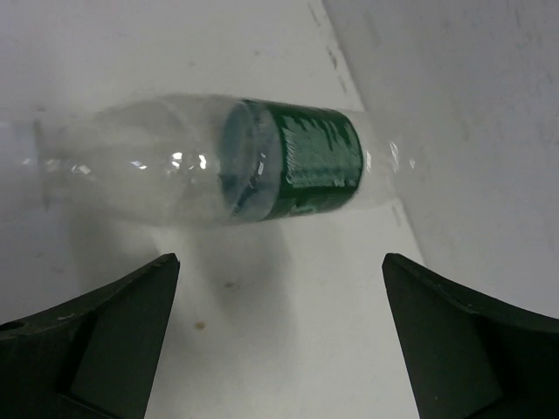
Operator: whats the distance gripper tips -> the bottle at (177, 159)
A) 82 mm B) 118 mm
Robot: A
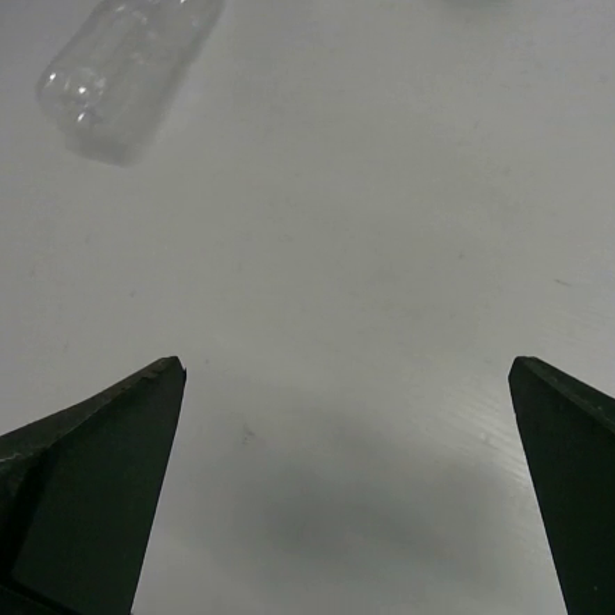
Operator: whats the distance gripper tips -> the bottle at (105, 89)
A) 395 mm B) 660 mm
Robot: A
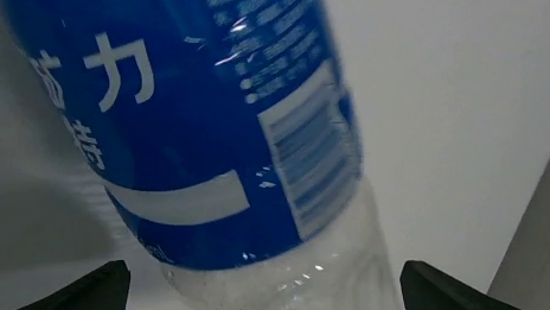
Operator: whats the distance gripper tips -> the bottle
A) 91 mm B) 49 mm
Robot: A
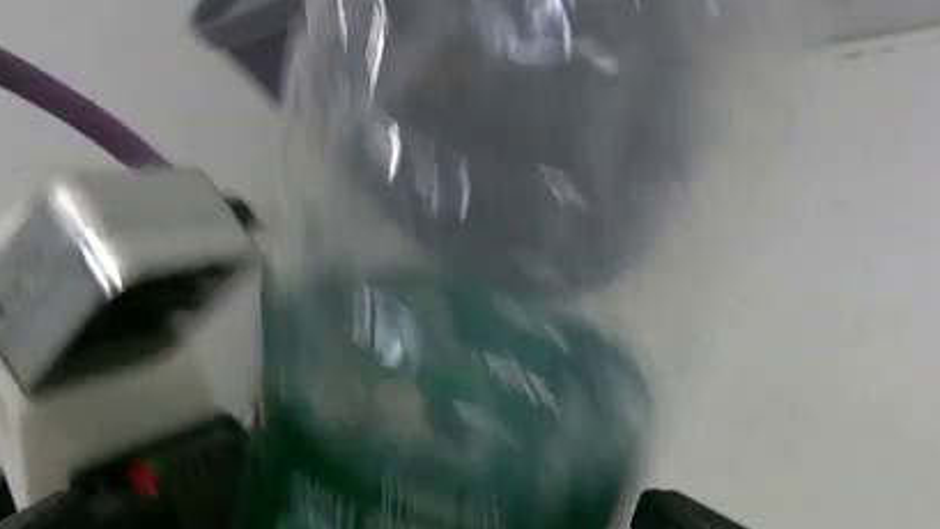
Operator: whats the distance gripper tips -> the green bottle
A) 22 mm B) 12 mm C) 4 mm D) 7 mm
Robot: A
